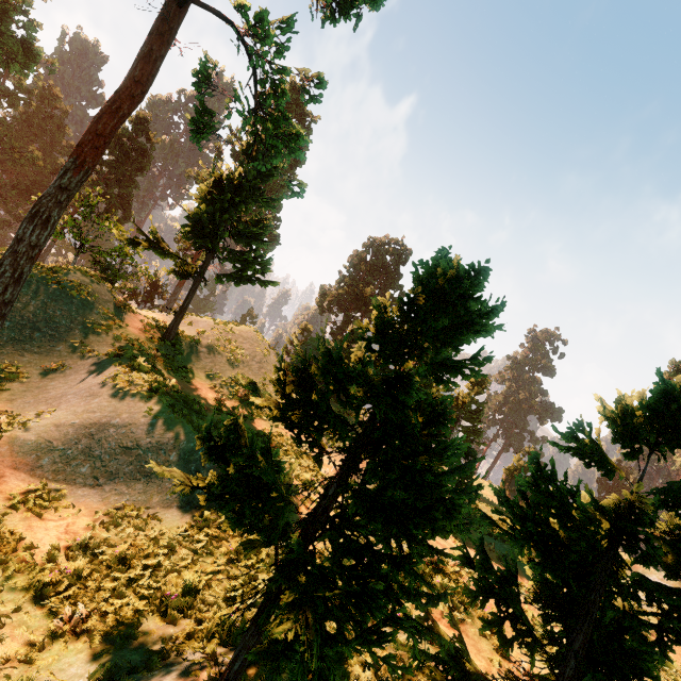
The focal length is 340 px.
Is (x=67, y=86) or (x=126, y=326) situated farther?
(x=67, y=86)

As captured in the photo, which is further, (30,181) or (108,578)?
(30,181)

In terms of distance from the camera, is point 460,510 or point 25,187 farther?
point 25,187

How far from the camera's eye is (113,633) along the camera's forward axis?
18.3ft

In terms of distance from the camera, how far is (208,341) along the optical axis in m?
18.6

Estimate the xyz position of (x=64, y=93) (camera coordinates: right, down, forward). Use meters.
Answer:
(-64.62, -57.90, 79.69)

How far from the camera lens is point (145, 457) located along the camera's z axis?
938 cm

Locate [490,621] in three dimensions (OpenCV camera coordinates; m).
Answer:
(1.83, 3.45, 4.17)

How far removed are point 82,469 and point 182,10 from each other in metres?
12.6

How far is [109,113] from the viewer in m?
9.29

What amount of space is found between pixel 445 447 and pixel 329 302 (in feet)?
124

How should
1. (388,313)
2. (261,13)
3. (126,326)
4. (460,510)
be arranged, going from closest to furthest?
(460,510), (388,313), (261,13), (126,326)

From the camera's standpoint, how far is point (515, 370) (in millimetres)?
74875

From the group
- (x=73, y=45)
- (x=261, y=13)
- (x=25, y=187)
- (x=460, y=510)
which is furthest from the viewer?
(x=73, y=45)

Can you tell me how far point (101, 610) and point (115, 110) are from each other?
460 inches

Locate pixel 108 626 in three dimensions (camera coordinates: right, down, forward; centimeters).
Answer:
(-387, 476, 567)

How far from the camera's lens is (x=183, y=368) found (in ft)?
52.6

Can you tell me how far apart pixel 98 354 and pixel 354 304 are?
100 ft

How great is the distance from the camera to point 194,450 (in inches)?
382

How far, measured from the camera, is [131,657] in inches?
204

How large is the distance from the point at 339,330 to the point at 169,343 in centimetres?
2565

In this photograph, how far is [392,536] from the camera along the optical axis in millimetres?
3031

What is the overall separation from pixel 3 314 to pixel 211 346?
30.3 feet
